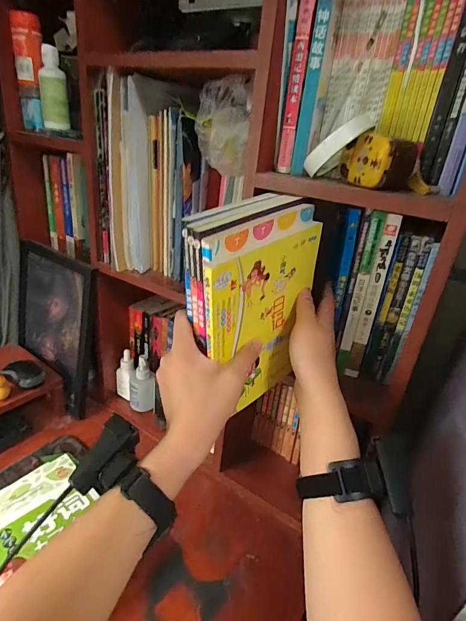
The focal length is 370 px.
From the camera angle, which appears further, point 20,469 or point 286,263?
point 20,469

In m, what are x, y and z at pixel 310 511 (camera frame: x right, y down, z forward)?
(0.077, 0.199, 0.365)

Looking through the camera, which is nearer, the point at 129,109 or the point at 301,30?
the point at 301,30

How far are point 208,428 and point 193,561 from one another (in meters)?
0.31

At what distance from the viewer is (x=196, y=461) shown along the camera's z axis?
0.36m

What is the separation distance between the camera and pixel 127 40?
556 mm

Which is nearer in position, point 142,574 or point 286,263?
point 286,263

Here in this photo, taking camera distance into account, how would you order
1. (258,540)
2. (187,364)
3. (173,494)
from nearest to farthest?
1. (173,494)
2. (187,364)
3. (258,540)

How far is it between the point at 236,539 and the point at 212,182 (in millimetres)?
566

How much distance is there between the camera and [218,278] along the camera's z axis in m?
0.35

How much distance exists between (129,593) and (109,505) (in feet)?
0.90

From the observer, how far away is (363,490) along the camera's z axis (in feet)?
1.15

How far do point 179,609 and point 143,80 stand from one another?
750 millimetres

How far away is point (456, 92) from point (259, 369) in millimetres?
372

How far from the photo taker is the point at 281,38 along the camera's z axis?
410mm

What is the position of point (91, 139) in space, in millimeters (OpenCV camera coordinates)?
(-227, -275, 595)

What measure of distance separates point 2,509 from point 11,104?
68.7cm

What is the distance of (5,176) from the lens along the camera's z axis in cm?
74.3

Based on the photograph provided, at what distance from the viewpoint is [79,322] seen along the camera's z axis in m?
0.72

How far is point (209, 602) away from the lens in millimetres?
502

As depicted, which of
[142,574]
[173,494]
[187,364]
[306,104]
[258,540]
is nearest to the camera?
[173,494]

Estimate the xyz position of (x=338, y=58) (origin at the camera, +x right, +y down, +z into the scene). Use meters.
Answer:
(0.126, -0.301, 0.440)

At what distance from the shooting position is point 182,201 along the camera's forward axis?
56.7 centimetres
